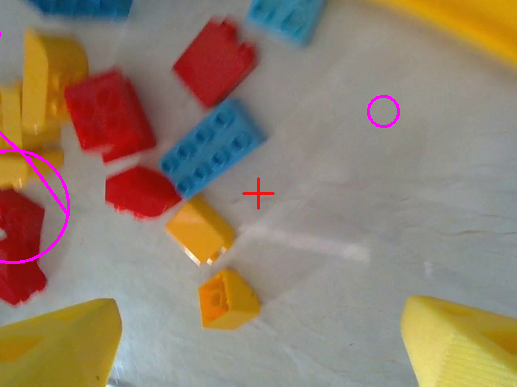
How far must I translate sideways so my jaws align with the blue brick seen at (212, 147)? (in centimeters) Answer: left by 2.7
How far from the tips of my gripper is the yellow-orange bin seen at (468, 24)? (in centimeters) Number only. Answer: 13.2
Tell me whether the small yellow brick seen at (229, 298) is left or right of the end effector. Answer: left
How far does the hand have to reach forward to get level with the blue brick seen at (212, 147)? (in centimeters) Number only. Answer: 11.1
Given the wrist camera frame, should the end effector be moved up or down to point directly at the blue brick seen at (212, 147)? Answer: up
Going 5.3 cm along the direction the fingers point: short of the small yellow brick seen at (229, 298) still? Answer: yep
